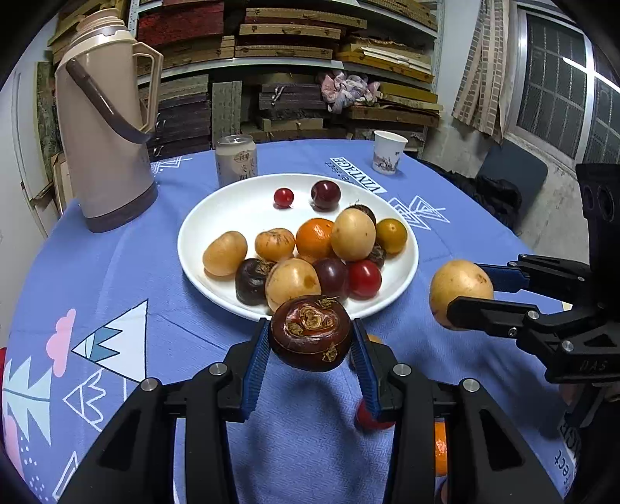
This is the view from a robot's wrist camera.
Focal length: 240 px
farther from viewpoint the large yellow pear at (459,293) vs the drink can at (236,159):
The drink can
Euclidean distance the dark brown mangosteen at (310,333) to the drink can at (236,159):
29 centimetres
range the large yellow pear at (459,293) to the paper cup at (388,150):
41 centimetres
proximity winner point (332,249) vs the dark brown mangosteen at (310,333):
The dark brown mangosteen at (310,333)
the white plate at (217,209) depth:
28 centimetres
